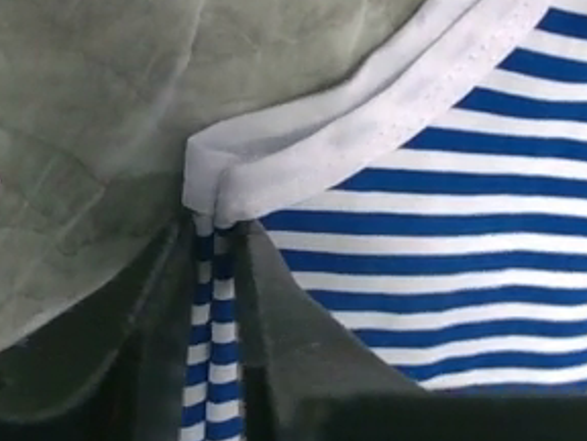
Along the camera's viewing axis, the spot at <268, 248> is 12.9 cm out.
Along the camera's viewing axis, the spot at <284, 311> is 10.0 cm out.
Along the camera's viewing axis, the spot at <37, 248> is 14.0 cm out.
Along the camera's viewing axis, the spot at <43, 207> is 13.7 cm out.
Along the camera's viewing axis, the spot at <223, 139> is 14.6 cm out.
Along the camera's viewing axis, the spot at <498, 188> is 18.0 cm out.
